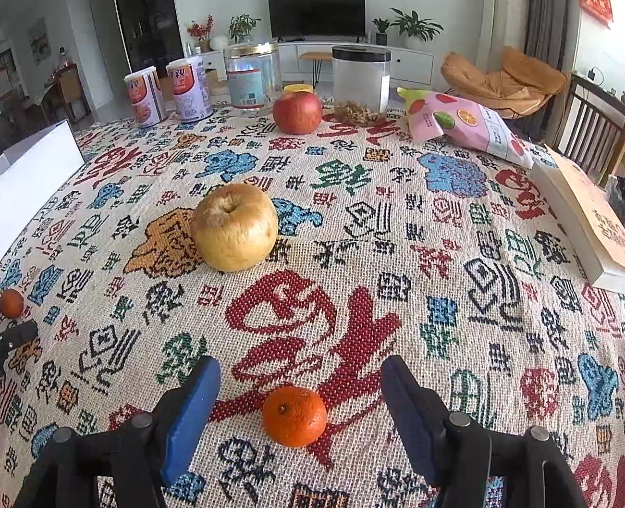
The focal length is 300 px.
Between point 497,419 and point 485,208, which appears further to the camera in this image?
point 485,208

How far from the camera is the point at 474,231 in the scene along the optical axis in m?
0.250

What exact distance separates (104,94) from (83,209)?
4.582 m

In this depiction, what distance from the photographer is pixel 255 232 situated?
7.62 inches

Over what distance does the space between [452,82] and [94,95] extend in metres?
4.450

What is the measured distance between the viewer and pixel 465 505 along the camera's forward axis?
0.123ft

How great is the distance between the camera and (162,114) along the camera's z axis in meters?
0.494

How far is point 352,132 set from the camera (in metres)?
0.395

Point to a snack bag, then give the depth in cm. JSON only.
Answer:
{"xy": [462, 129], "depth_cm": 34.1}

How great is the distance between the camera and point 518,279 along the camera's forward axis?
0.198 metres

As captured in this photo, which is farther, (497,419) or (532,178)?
(532,178)

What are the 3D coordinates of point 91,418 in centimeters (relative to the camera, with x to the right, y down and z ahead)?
(-15.1, 10.8, 13.6)

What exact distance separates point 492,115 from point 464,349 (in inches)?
15.19

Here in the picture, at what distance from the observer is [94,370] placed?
161mm

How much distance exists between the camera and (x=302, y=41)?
2.291 metres

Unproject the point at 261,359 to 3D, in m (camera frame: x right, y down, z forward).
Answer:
(-0.032, 0.065, 0.173)

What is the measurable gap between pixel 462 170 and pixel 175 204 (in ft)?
1.115

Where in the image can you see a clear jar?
(252, 76)

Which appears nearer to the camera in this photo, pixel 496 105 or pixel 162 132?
pixel 162 132
